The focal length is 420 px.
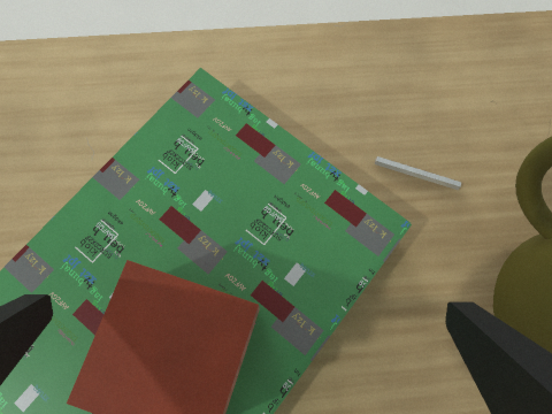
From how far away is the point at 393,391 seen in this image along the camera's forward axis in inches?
7.66

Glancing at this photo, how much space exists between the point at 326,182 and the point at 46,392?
0.478ft

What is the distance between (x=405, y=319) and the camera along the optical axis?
0.203 m

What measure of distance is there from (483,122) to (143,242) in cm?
19.0

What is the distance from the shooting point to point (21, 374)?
0.552 ft

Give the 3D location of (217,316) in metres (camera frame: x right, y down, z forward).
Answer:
(-0.018, 0.035, 0.133)

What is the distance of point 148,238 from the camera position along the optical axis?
0.606 feet

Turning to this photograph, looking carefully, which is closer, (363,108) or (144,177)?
(144,177)

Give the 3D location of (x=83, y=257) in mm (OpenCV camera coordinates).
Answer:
(-84, 22, 182)

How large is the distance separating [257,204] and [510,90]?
16.2 centimetres

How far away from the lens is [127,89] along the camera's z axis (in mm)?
232

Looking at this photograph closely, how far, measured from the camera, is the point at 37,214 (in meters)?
0.211

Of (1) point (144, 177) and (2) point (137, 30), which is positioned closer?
(1) point (144, 177)

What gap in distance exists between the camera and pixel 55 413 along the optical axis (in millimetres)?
165

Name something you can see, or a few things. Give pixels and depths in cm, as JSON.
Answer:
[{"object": "block", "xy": [165, 347], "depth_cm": 13.0}, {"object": "book", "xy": [206, 228], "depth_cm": 18.7}]

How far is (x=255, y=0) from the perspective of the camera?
0.825ft

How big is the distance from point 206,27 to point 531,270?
8.30 inches
